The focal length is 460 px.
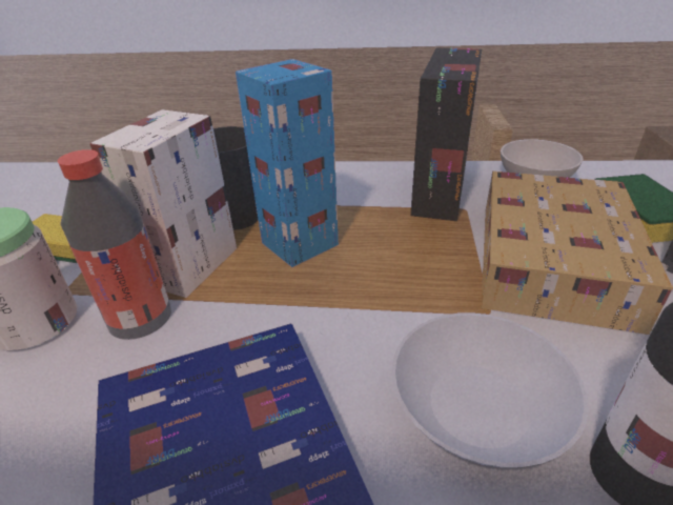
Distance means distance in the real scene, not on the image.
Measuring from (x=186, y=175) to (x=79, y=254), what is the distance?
4.87 inches

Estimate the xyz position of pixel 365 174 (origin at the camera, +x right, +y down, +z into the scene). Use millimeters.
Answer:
(46, -125, 729)

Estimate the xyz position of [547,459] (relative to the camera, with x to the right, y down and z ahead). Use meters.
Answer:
(0.137, 0.134, 0.296)

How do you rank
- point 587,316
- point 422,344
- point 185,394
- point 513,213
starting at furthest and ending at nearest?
1. point 513,213
2. point 587,316
3. point 422,344
4. point 185,394

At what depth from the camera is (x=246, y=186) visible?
571 mm

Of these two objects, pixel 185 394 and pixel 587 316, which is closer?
pixel 185 394

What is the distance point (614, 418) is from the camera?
0.298 m

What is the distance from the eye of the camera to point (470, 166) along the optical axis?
2.422ft

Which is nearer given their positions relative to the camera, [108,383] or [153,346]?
[108,383]

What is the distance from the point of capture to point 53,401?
1.285 feet

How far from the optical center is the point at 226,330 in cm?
45.4

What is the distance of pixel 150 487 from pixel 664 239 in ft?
1.955

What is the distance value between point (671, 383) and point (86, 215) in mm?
419

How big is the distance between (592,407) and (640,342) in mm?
102

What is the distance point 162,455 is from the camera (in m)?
0.318

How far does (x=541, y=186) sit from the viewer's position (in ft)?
1.807

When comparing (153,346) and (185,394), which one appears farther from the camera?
(153,346)

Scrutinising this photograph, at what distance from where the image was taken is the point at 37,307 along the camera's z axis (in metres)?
0.425

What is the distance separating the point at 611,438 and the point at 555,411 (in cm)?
4.9

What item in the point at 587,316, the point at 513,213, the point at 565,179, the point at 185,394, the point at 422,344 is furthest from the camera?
the point at 565,179

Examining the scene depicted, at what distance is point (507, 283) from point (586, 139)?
251.9 centimetres

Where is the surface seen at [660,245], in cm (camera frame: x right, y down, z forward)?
(38.8, -0.8, 54.6)

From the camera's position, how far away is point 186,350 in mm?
434
